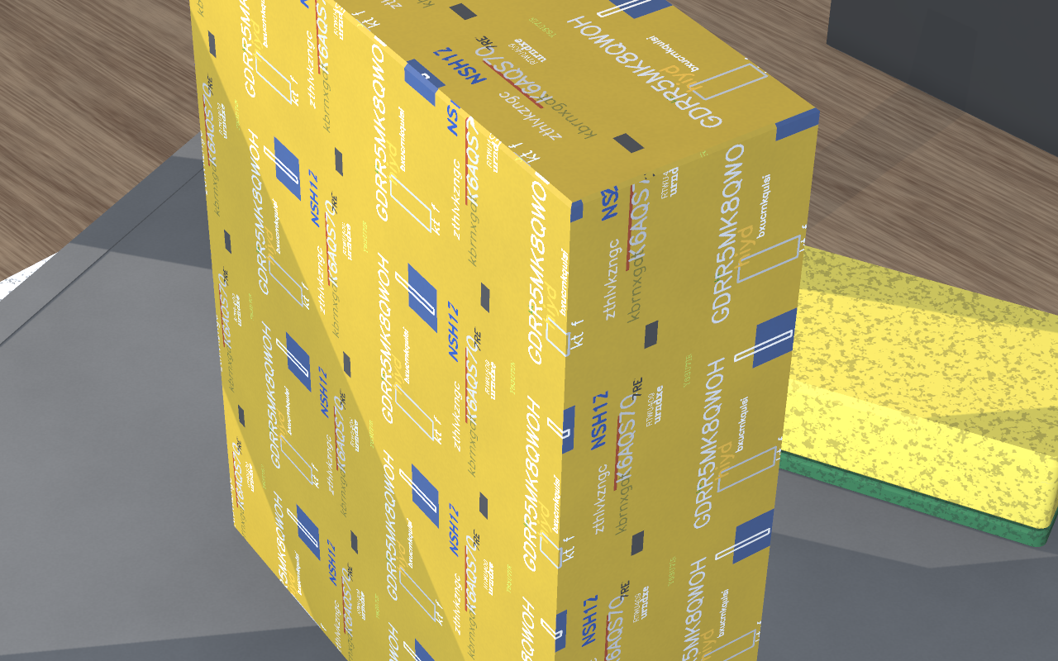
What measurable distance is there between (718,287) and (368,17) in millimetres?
89

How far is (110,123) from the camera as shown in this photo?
2992 mm

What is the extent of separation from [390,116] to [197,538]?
20.4 centimetres

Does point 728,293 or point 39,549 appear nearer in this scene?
point 728,293

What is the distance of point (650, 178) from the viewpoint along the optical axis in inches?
16.74

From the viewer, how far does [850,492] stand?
65.2cm

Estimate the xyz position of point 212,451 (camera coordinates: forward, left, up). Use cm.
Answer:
(66.0, 9.0, -3.4)

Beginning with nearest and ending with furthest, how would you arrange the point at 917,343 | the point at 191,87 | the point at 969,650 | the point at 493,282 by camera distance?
the point at 493,282, the point at 969,650, the point at 917,343, the point at 191,87

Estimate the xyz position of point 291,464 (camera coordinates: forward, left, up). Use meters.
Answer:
(0.582, 0.059, -0.034)

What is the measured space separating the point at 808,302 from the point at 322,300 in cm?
18.8

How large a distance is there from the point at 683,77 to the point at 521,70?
0.032 m

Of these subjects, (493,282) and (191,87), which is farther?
(191,87)

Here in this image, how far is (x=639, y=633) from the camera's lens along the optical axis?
1.654 feet

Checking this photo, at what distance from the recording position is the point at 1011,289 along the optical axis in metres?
2.753

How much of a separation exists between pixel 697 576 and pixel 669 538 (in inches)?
0.72

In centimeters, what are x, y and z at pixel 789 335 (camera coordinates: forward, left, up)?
(47.7, -5.4, -0.1)

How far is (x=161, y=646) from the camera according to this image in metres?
0.601

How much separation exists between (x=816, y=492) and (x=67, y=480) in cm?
21.0

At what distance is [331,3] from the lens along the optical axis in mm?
470

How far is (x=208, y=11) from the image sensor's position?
1.721 ft

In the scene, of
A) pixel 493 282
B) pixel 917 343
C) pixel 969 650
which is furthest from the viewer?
pixel 917 343

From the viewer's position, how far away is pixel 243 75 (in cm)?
52.1
